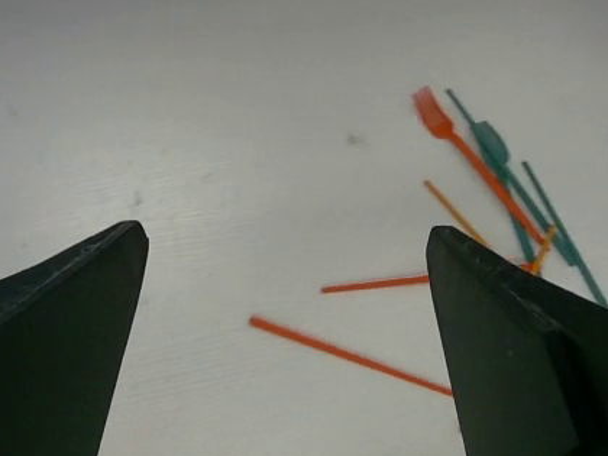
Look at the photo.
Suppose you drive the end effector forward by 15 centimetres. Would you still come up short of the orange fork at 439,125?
yes
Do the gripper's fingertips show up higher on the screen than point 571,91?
no
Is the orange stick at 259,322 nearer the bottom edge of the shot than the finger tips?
yes
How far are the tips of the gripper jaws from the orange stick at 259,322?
around 32.1 centimetres
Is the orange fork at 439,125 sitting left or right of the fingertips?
right
